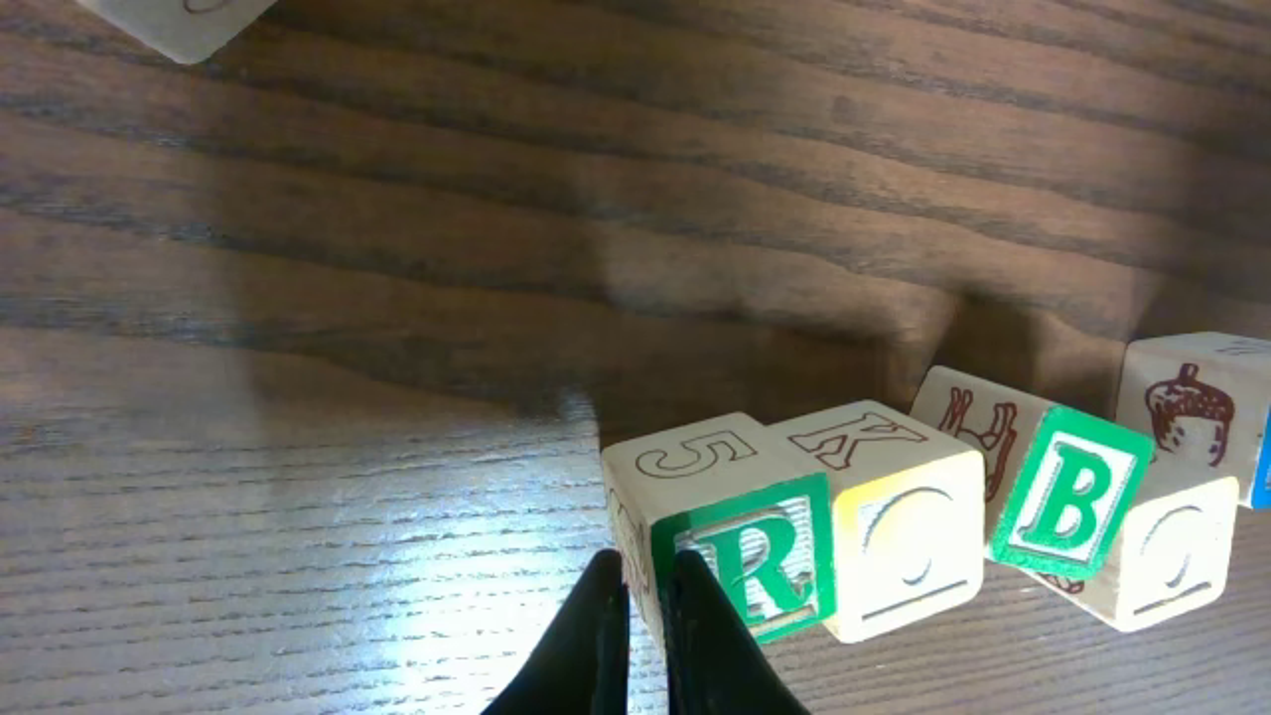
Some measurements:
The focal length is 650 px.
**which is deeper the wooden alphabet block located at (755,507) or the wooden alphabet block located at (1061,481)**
the wooden alphabet block located at (1061,481)

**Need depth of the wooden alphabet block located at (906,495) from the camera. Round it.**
10 centimetres

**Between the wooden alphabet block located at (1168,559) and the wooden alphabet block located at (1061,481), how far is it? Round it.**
4 centimetres

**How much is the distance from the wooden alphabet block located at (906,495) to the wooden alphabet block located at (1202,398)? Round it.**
9 centimetres

